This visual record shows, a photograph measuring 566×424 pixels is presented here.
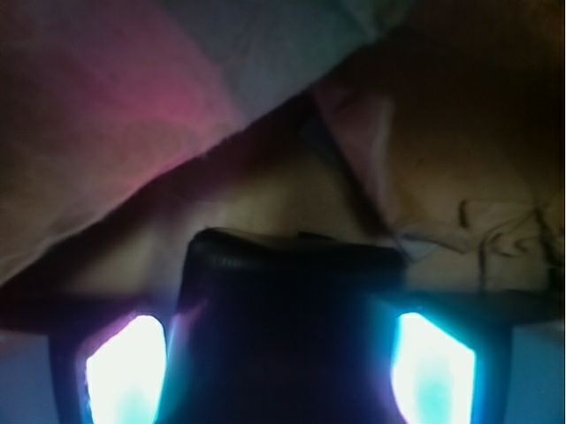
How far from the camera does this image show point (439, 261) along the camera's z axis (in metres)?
0.07

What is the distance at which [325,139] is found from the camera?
78 mm

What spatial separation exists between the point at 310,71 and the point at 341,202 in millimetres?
36

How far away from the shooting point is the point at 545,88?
2.92 inches

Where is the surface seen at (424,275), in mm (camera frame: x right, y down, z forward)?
(40, 15, 73)

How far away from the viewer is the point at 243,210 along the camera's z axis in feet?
0.25

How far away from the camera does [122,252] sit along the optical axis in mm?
73

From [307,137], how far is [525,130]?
0.201 ft

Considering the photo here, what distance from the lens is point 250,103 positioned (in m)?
0.08

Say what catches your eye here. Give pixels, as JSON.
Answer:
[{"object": "black box", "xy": [292, 291]}]

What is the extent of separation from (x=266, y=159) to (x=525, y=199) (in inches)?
2.77

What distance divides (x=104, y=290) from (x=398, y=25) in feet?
0.34

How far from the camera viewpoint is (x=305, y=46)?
0.07 m

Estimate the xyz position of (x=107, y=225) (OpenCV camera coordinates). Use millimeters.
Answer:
(-41, 2, 73)

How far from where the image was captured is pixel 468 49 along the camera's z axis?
7.4 cm
